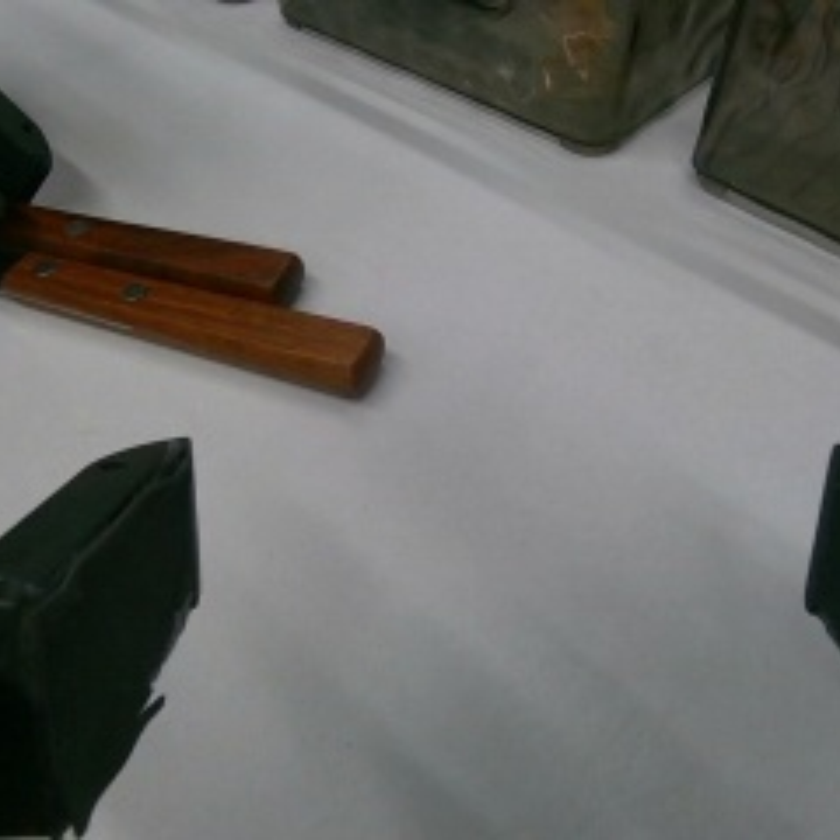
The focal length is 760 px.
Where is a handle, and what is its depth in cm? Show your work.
Location: (316, 351)
Opposite edges: (184, 348), (199, 290)
Apparent size = sqrt((199 - 184)**2 + (348 - 290)**2) = 60 px
Real size ~ 1.4 cm
Depth = focal length * real size / apparent size = 760 * 1.4 / 60 = 17.7 cm
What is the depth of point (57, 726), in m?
0.062
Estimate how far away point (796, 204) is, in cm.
19.3
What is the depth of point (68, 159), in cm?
23.5
